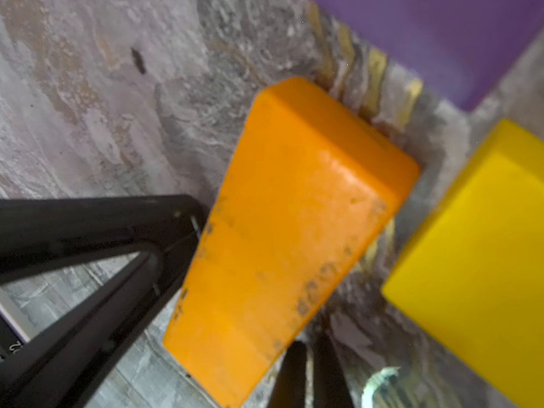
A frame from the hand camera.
Estimate the orange block seen at <292, 238>'s real width, not how big it looks in the image. Tell me briefly. Answer: Looks like 28 mm.
